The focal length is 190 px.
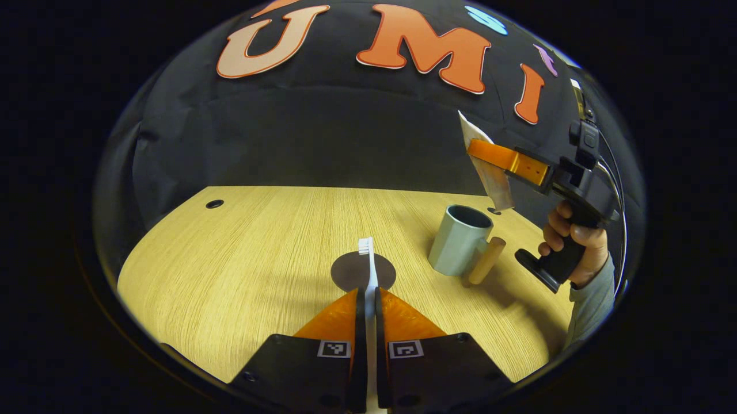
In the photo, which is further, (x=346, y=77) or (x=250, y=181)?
(x=250, y=181)

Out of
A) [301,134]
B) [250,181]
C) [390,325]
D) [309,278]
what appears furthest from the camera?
[250,181]

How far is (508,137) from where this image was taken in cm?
45.7

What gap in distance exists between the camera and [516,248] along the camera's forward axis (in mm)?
312

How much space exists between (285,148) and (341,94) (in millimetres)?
227

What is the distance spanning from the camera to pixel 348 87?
36.0 cm

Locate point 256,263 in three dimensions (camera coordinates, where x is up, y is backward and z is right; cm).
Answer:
(-9.2, -22.6, -16.9)

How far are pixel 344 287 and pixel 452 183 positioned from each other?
523 millimetres

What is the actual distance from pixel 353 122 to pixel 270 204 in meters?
0.318

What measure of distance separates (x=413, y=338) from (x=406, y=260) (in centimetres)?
21.1

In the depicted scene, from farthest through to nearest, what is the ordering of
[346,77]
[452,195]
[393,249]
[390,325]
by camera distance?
[452,195] → [346,77] → [393,249] → [390,325]

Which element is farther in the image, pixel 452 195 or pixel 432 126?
pixel 452 195

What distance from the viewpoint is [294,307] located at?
0.174m

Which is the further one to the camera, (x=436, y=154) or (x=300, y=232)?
(x=436, y=154)

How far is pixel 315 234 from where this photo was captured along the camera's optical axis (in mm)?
311

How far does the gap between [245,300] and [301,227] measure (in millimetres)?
190

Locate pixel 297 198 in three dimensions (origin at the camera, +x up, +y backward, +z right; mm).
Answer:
(33, -439, -181)

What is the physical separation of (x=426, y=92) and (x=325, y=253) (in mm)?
503

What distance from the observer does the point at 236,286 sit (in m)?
0.176

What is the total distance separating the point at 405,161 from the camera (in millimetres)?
511

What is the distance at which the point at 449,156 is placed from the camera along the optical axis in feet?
1.661

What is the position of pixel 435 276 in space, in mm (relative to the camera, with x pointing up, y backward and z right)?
(-114, -244, 100)

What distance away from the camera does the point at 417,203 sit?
48.3 centimetres
